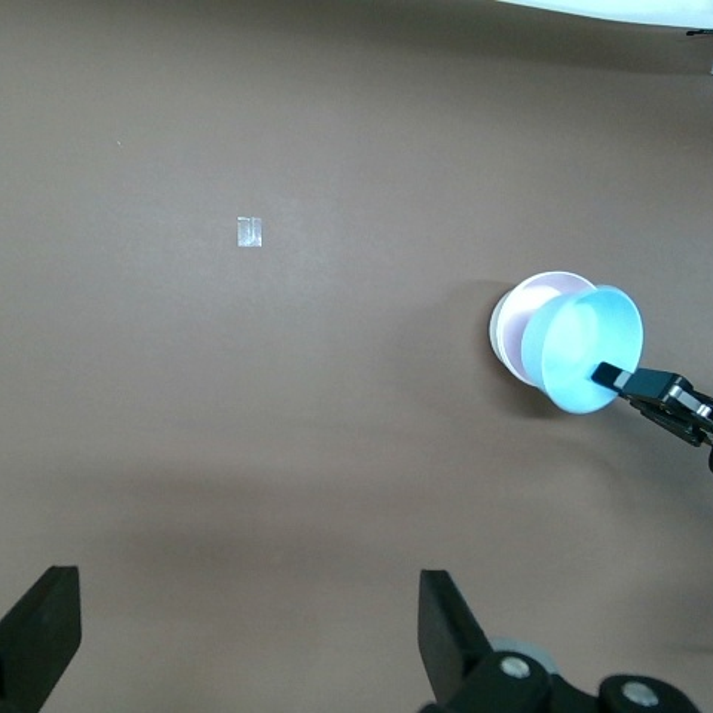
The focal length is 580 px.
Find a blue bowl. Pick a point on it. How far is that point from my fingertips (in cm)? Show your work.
Where the fingertips would meet: at (252, 580), depth ≈ 16.4 cm
Blue bowl: at (583, 330), depth ≈ 56.7 cm
Ahead = object depth - fingertip depth = 56.7 - 16.4 = 40.3 cm
Right of the fingertips ≈ 30.2 cm
Down from the fingertips ≈ -9.4 cm
Distance = sqrt(ahead^2 + right^2 + down^2) = sqrt(40.3^2 + 30.2^2 + (-9.4)^2) = 51.2 cm
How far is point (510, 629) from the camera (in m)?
0.641
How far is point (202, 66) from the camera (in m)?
0.594
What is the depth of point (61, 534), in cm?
60.4
